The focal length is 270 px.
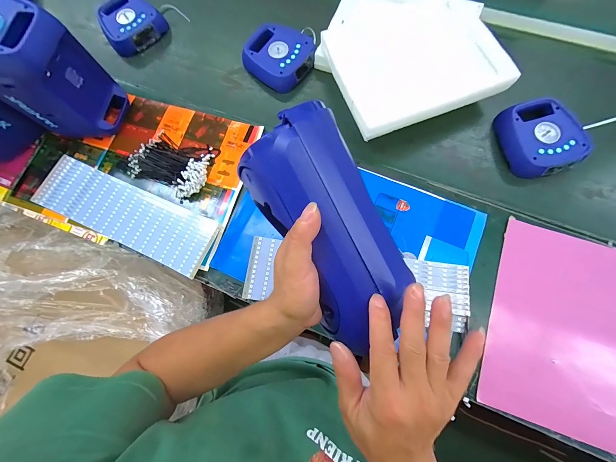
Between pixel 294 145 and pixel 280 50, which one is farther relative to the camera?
pixel 280 50

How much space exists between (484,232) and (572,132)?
0.281m

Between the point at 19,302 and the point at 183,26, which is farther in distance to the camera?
the point at 19,302

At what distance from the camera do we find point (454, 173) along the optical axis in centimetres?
64.6

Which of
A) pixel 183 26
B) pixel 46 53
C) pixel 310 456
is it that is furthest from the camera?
pixel 183 26

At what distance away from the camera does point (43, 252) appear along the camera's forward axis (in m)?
0.927

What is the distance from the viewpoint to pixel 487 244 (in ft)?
1.816

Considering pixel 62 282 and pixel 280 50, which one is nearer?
pixel 280 50

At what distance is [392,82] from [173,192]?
557 millimetres

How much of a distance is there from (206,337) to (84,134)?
25.82 inches

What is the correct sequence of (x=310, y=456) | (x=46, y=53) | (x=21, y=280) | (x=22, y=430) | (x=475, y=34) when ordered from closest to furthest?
(x=22, y=430) → (x=310, y=456) → (x=46, y=53) → (x=475, y=34) → (x=21, y=280)

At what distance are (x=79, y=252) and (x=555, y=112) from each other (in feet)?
4.658

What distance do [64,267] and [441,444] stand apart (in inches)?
61.64

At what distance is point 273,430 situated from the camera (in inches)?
9.34

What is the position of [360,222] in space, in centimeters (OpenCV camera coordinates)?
(4.5, -0.7, 23.0)

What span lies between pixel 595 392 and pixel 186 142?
998mm

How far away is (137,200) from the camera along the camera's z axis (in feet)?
2.040

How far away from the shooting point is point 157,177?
0.617 m

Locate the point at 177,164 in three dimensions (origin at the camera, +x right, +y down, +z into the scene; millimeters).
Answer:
(-297, -152, 607)

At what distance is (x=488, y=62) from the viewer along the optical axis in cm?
57.6

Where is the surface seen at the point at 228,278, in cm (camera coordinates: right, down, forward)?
(-17.0, 10.2, 57.0)

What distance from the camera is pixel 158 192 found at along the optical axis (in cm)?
63.2

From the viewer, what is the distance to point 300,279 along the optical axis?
0.220 meters
